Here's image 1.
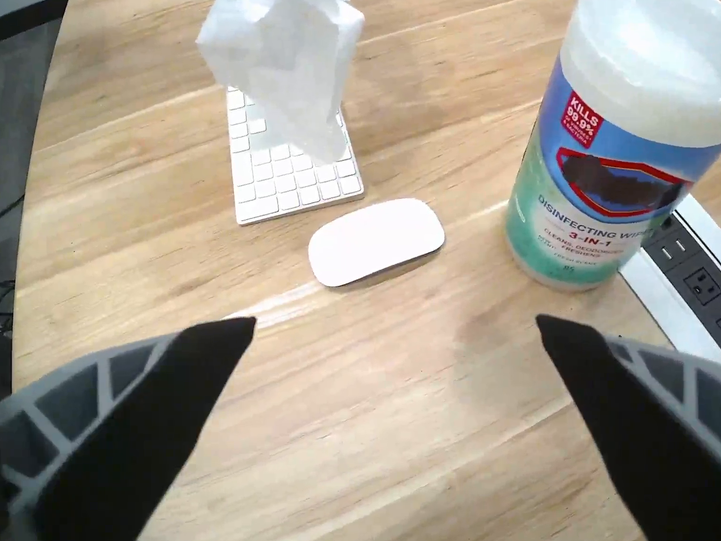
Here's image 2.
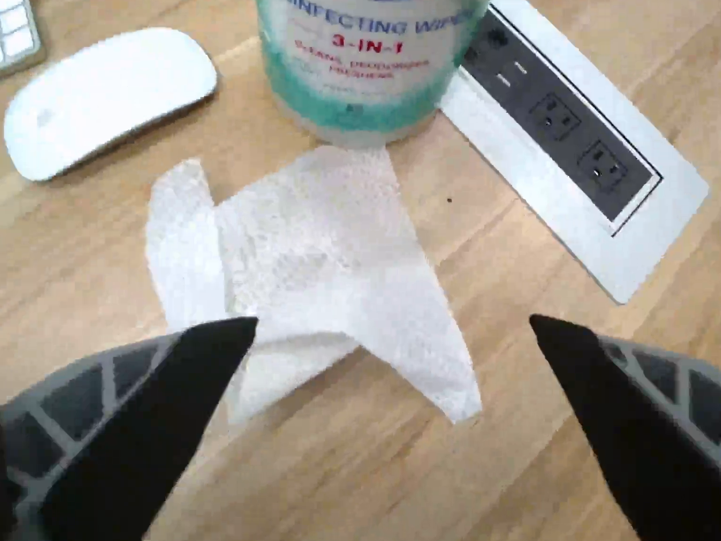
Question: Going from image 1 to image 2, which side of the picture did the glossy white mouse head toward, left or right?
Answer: left

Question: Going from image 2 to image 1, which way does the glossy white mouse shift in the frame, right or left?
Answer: right

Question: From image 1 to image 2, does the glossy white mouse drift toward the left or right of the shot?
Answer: left

